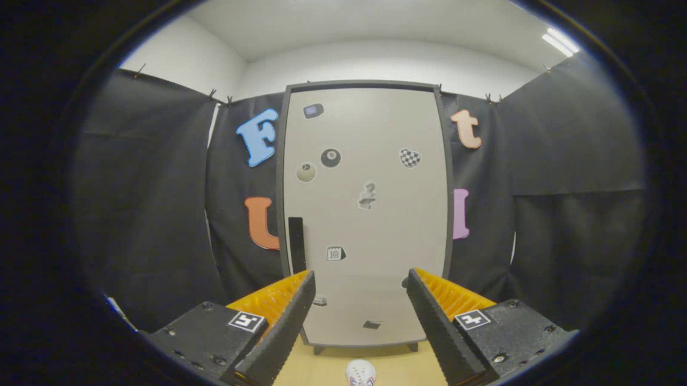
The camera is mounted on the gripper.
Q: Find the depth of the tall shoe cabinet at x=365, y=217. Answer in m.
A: Roughly 0.416 m.
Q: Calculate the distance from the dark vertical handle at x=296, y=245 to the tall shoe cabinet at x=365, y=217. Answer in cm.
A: Roughly 17.1 cm.
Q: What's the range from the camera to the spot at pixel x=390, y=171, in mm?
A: Roughly 413 mm.
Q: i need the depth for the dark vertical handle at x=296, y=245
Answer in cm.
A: Roughly 41.7 cm.
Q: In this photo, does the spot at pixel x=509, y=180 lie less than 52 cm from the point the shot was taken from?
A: No.
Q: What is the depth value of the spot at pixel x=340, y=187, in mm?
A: Roughly 425 mm.
